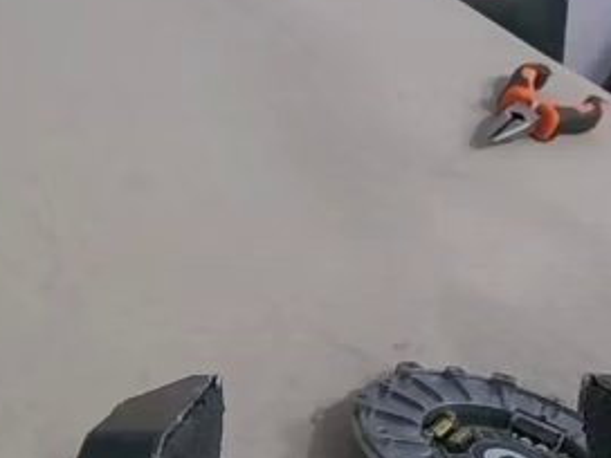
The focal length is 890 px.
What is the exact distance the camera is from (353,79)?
0.462 metres

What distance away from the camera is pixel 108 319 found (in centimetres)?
24.1

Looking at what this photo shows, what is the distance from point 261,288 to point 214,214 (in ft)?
0.127

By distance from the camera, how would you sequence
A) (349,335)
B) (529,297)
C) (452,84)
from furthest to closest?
(452,84) > (529,297) > (349,335)

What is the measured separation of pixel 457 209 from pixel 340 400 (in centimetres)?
15.7

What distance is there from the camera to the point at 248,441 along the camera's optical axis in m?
0.222

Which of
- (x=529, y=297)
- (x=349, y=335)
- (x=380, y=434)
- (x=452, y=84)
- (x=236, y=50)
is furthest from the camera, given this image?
(x=452, y=84)

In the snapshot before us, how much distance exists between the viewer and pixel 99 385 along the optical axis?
22.0 centimetres

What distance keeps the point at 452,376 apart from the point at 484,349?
0.132 feet

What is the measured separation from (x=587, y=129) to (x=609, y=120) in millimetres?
59

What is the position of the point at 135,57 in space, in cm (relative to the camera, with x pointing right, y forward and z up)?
(-7.1, 38.4, 7.2)

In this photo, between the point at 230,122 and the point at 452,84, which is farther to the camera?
the point at 452,84

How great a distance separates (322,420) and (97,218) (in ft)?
0.320

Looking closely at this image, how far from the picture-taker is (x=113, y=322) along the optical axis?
241mm

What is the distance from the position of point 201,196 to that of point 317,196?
0.052 m

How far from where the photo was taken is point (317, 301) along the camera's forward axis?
286mm

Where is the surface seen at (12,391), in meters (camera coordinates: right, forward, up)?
(-0.070, 0.208, -0.039)

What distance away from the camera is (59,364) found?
221mm

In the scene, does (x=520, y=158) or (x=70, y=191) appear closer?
(x=70, y=191)

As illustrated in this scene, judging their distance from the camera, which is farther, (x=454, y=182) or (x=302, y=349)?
(x=454, y=182)

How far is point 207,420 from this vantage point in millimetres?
100

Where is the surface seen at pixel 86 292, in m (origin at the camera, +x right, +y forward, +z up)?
(-0.061, 0.248, -0.019)

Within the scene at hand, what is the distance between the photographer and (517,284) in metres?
0.350
